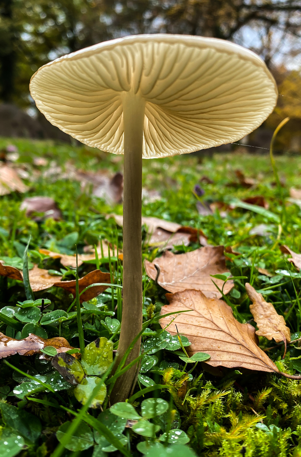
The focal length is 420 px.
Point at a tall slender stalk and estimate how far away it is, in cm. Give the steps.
Position in the image: (131, 238)
Endpoints: (121, 400), (135, 94)
Size in the image = sqrt((135 - 121)**2 + (400 - 94)**2) = 306 px
Actual size ~ 10.2 cm
Depth = focal length * actual size / size in the image = 420 * 10.2 / 306 = 14.0 cm
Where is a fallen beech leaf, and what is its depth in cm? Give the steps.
Position in the image: (214, 331)
Endpoints: (166, 295), (277, 372)
Size in the image = sqrt((277 - 166)**2 + (372 - 295)**2) = 135 px
Actual size ~ 4.9 cm
Depth = focal length * actual size / size in the image = 420 * 4.9 / 135 = 15.2 cm
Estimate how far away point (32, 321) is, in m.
0.148
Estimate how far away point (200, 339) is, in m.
0.150
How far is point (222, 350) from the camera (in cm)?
14.4
